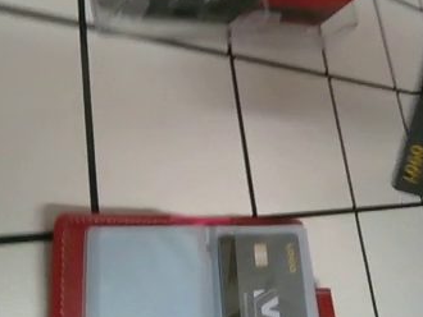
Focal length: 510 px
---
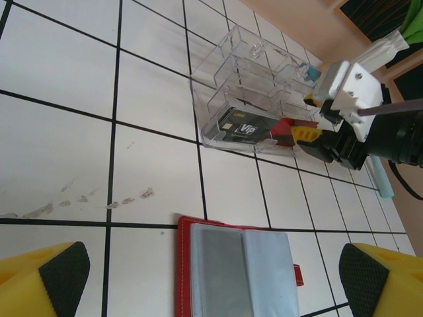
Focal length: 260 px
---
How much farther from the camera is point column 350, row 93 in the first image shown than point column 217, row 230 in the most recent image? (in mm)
124 mm.
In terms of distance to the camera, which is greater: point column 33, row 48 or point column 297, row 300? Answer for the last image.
Point column 297, row 300.
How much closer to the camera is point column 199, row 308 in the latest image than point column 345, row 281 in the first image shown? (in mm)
111 mm.
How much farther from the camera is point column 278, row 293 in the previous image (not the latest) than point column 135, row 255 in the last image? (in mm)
58 mm.
